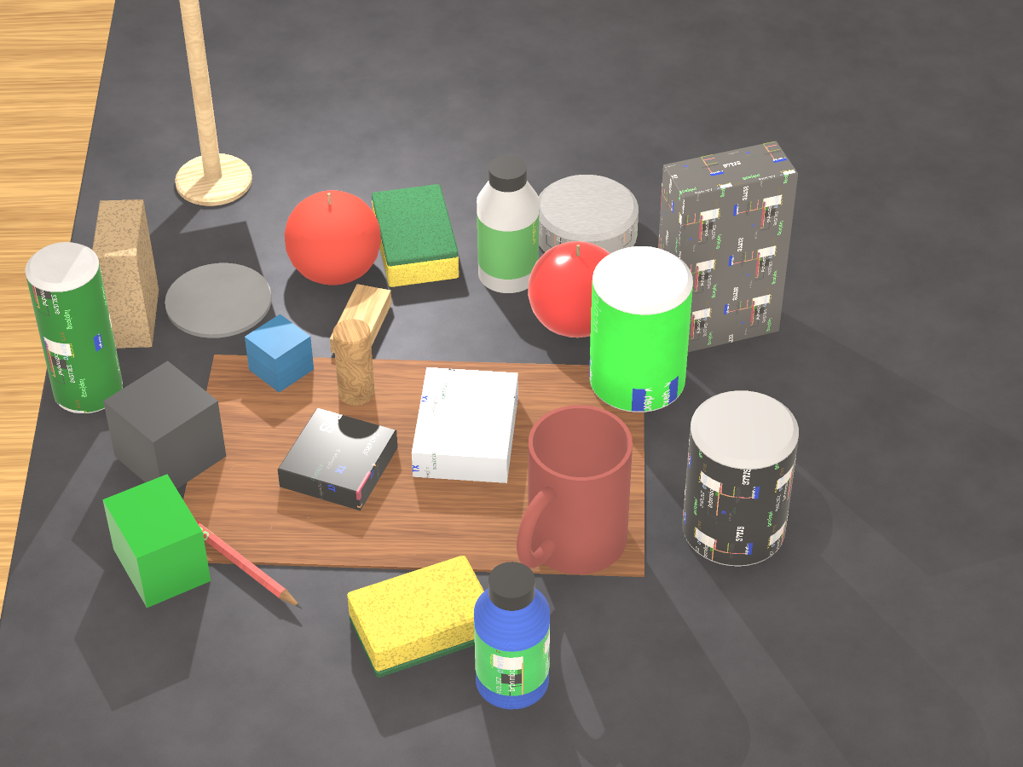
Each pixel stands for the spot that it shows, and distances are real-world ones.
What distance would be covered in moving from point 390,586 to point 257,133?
1.837 feet

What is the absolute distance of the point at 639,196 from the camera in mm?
1738

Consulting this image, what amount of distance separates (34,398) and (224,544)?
1.08 meters

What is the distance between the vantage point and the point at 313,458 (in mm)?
1492

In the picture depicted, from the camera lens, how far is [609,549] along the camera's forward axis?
1431mm

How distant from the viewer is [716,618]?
141.4 centimetres

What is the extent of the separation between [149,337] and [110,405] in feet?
0.44

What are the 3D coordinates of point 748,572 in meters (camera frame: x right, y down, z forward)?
(0.168, 0.134, 1.443)

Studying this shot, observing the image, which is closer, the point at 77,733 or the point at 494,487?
the point at 77,733

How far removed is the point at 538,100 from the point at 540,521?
544 mm

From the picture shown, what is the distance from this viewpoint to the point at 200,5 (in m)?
1.94

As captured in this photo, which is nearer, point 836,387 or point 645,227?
point 836,387

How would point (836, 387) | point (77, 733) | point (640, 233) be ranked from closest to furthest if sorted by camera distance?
point (77, 733)
point (836, 387)
point (640, 233)

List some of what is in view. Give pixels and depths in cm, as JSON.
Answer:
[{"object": "can", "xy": [739, 477], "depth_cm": 137.7}, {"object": "bottle", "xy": [511, 638], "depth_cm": 130.8}]

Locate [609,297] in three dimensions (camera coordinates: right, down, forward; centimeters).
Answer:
(7.1, -6.2, 148.3)

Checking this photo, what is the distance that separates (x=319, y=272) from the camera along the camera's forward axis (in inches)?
63.87

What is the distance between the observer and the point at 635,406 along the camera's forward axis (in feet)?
5.06

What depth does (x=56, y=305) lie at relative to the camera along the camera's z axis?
4.831 feet
